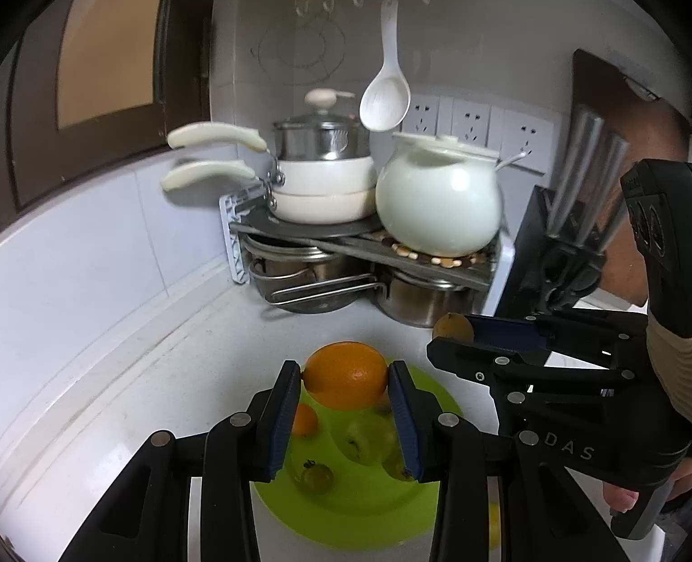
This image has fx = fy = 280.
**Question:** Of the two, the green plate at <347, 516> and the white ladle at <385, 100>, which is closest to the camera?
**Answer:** the green plate

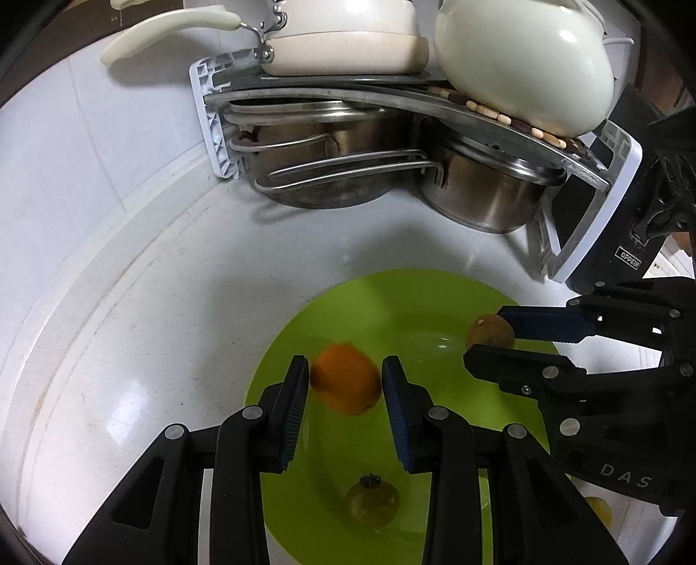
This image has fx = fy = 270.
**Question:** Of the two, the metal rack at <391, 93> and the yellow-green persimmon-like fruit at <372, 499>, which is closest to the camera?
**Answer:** the yellow-green persimmon-like fruit

